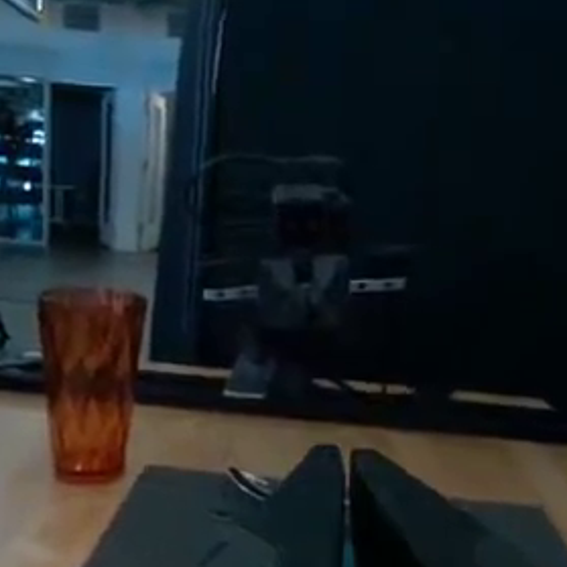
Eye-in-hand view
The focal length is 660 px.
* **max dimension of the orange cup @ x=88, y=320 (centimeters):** 16.4
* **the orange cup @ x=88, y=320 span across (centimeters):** 7.2
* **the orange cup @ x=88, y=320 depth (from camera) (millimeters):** 534
